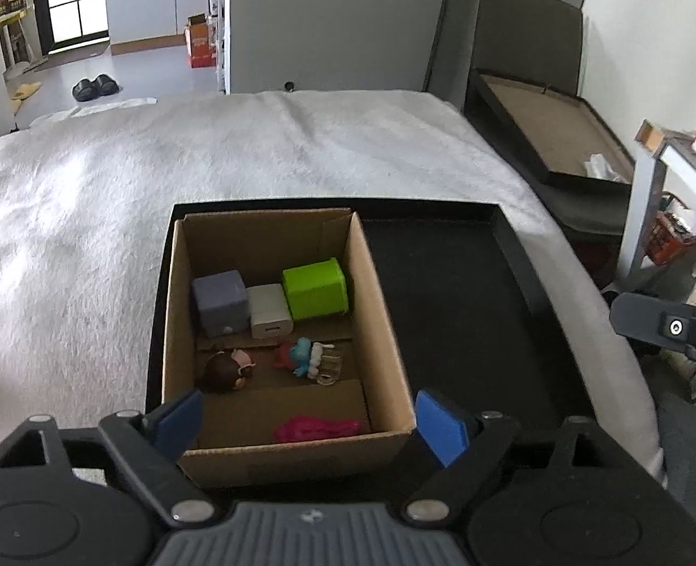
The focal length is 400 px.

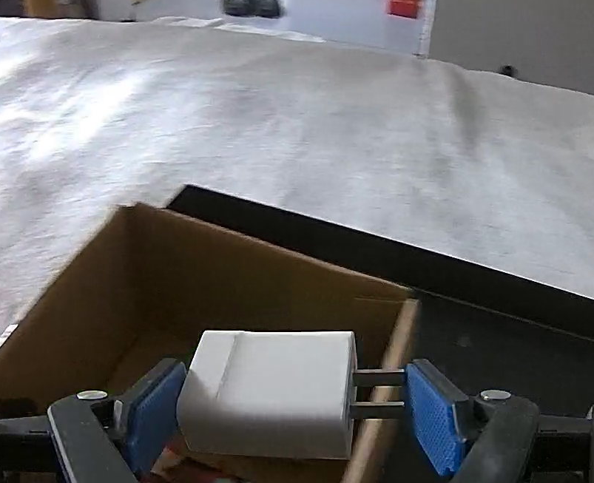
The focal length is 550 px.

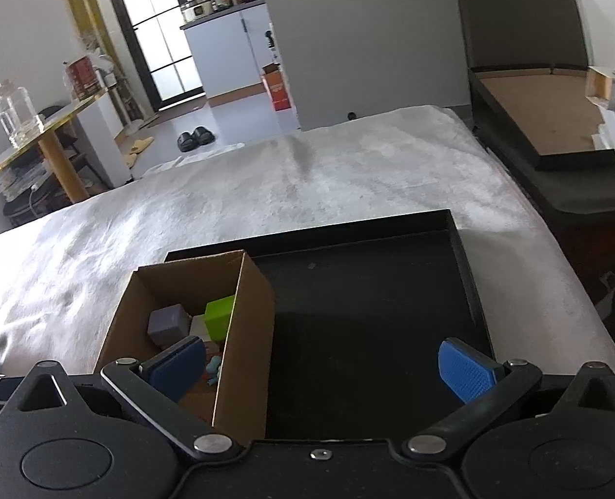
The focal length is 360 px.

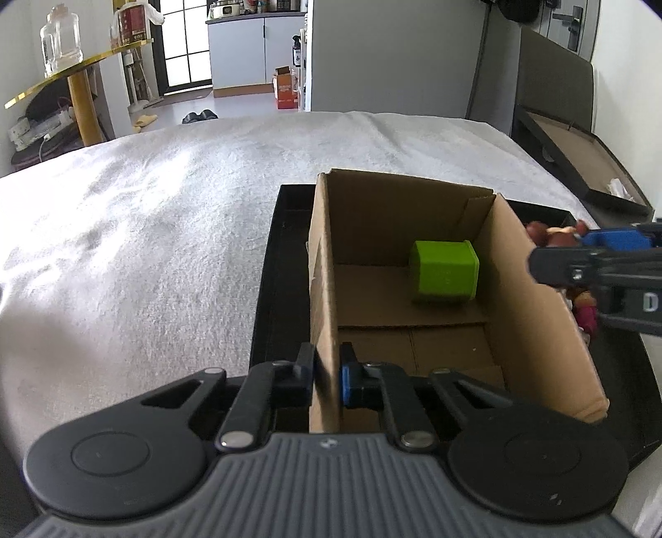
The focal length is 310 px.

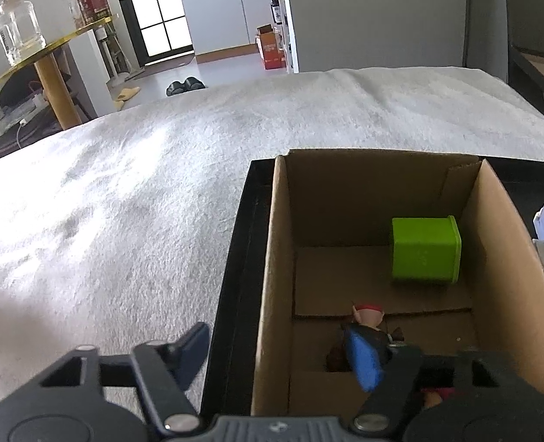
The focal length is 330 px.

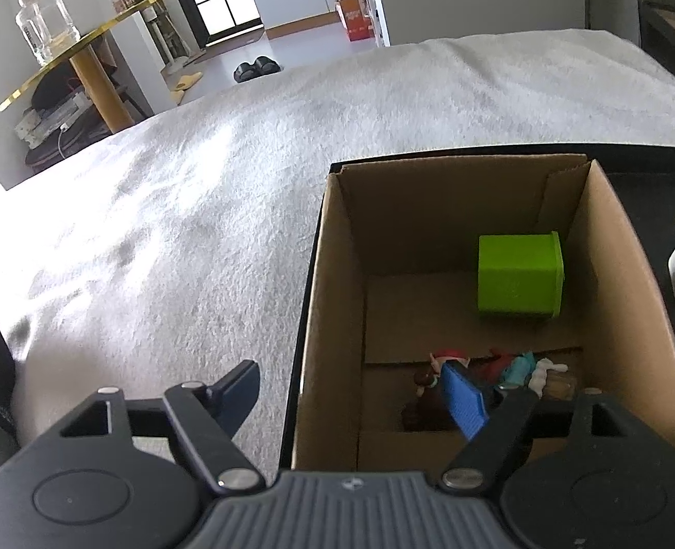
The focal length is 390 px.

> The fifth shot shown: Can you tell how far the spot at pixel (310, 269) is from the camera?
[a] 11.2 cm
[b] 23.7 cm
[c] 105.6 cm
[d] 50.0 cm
b
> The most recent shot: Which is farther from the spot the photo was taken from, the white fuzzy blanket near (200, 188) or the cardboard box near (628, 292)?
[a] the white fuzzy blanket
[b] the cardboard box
a
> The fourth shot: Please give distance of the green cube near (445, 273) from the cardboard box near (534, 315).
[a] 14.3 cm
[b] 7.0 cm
b
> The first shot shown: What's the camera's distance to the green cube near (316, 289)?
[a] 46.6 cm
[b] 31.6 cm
b
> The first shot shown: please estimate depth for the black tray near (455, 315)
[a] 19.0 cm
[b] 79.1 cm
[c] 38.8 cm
c
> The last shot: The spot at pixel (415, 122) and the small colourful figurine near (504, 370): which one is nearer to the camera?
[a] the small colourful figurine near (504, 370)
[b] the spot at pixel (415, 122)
a
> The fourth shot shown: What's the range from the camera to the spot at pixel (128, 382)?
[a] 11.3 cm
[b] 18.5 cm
b
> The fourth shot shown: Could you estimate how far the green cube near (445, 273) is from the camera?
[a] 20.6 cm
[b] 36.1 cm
a
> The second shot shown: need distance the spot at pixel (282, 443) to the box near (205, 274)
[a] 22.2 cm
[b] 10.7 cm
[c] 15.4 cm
c
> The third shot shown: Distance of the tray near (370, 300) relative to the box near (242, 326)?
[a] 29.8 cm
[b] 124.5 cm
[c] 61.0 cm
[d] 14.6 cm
d
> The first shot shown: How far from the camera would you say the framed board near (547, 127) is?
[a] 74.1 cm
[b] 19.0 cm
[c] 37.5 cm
a
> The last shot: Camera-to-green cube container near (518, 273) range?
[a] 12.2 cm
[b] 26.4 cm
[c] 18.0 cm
c
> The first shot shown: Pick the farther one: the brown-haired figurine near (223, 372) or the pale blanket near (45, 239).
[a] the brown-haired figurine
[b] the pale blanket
b
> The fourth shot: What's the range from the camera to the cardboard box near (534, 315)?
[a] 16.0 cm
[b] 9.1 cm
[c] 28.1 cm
a
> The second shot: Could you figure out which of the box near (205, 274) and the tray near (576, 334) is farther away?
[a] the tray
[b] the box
a
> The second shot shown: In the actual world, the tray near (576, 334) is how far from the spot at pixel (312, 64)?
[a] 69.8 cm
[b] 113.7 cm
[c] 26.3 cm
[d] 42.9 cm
d
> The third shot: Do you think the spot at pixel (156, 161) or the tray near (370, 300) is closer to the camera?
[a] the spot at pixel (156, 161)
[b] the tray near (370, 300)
b
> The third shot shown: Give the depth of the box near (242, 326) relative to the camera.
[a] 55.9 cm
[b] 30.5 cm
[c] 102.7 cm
b
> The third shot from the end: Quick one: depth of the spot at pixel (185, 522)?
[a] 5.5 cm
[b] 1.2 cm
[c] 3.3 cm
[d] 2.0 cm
c
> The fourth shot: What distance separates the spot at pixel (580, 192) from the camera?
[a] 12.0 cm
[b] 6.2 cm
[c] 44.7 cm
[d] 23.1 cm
c
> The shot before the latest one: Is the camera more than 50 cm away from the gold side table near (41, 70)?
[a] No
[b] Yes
b
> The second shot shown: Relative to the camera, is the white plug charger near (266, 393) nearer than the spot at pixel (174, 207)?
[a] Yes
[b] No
a
